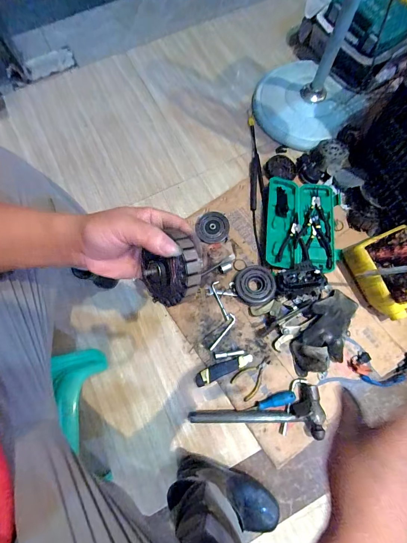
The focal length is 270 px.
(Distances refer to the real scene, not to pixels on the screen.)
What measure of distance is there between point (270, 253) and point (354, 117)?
643mm

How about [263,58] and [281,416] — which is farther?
[263,58]

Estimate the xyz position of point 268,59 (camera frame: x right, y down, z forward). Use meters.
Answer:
(0.304, -0.990, 1.256)

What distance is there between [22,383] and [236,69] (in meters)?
1.360

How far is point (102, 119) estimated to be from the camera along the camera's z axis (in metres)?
0.978

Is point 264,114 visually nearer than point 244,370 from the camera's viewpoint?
No

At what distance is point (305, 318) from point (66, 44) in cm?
146.5

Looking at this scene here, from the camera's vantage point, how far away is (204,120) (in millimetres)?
1020

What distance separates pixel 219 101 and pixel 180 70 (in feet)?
0.683

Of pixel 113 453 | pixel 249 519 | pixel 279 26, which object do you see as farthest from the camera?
pixel 279 26

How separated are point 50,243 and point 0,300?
0.165m

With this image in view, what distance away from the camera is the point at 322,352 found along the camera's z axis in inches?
27.05

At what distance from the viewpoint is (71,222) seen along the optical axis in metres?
0.271

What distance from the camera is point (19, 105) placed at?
3.287ft

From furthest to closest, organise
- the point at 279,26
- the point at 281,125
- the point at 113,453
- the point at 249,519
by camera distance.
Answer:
1. the point at 279,26
2. the point at 281,125
3. the point at 113,453
4. the point at 249,519

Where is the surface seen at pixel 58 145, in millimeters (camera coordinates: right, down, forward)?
(-510, -442, 942)

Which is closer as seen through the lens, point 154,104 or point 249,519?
point 249,519

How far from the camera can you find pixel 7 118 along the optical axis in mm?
946

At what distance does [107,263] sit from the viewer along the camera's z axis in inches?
11.19

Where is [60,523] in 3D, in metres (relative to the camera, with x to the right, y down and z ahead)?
(-0.155, 0.273, 0.291)

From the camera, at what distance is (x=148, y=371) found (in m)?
0.738

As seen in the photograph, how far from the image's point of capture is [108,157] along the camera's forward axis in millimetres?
929

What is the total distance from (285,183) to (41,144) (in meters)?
0.856
